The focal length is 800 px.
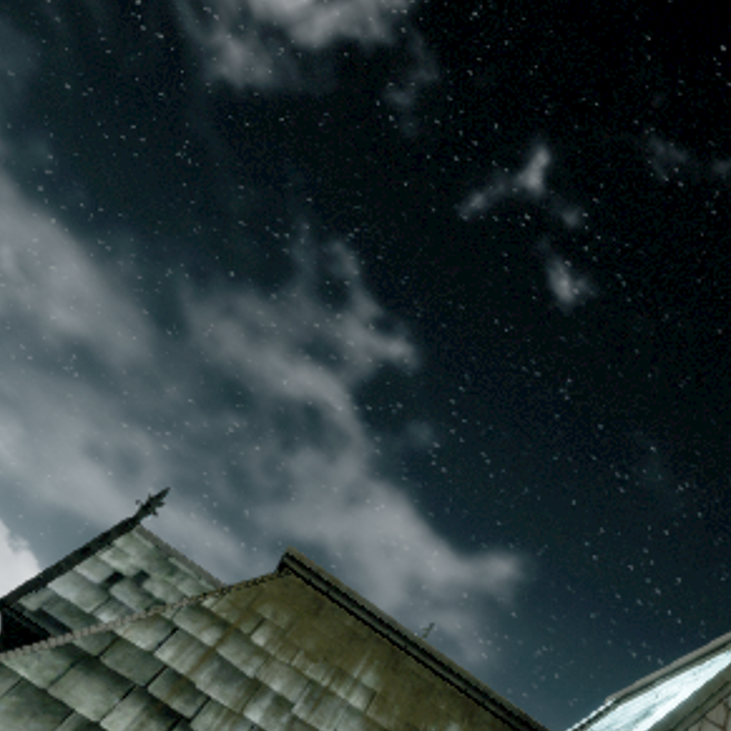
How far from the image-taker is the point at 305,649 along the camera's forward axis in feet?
35.8

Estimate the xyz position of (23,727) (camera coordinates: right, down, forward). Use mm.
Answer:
(-3411, 3796, 8244)

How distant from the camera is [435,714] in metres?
11.0

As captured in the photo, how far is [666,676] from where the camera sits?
12.5 meters

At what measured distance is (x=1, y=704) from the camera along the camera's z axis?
838 cm

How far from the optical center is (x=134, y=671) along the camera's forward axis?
9381mm

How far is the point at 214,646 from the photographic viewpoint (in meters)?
10.2

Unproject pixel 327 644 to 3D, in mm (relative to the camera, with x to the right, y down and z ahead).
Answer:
(-541, 4155, 11203)

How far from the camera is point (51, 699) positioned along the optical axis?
8.65m

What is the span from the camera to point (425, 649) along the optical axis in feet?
38.5

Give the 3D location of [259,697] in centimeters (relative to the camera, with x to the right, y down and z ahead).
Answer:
(-133, 432, 985)

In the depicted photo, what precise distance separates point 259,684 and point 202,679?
2.43 ft

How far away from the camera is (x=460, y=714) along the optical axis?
11198 millimetres

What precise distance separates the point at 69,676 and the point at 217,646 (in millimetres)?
1847

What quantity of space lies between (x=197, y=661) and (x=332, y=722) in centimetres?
188
